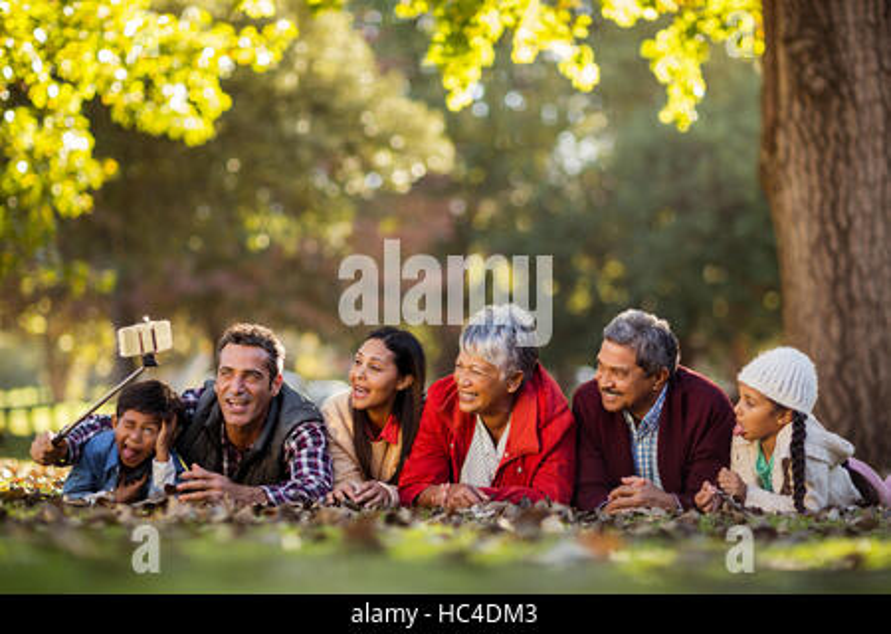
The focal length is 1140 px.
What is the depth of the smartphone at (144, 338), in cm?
710.5
